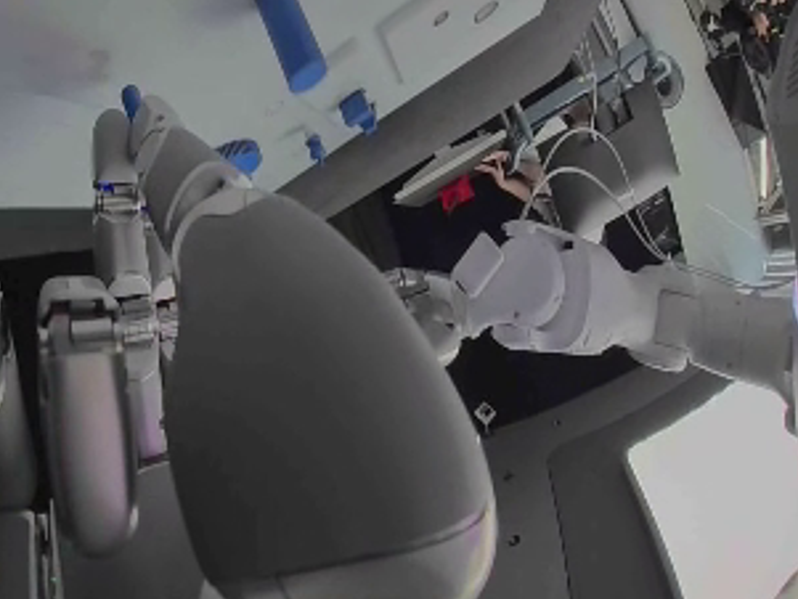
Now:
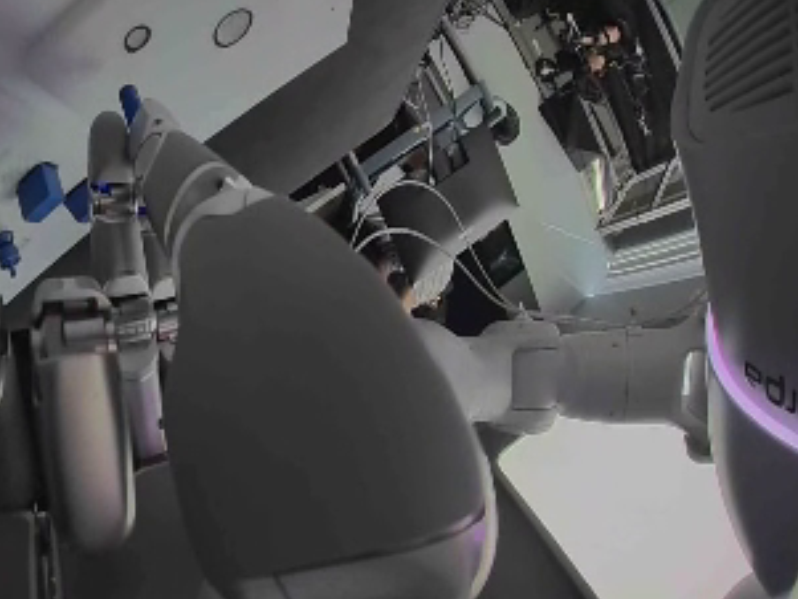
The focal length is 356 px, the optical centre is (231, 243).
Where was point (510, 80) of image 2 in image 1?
[675, 33]
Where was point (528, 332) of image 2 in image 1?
[673, 278]
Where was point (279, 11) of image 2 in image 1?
out of view
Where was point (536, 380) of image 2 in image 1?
[674, 320]
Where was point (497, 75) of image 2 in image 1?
[661, 26]
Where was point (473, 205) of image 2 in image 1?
[635, 167]
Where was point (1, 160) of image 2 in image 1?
[340, 82]
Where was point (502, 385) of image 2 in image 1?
[648, 318]
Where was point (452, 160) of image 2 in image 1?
[615, 115]
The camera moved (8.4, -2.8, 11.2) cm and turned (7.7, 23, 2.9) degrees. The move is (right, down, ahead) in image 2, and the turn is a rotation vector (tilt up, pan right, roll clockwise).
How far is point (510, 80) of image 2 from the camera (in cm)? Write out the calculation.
In image 1: (675, 33)
Lens distortion: too large to triangulate
Depth ≈ 235.3 cm
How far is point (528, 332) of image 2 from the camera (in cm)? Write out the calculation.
In image 1: (673, 278)
Lens distortion: too large to triangulate
Depth ≈ 32.4 cm
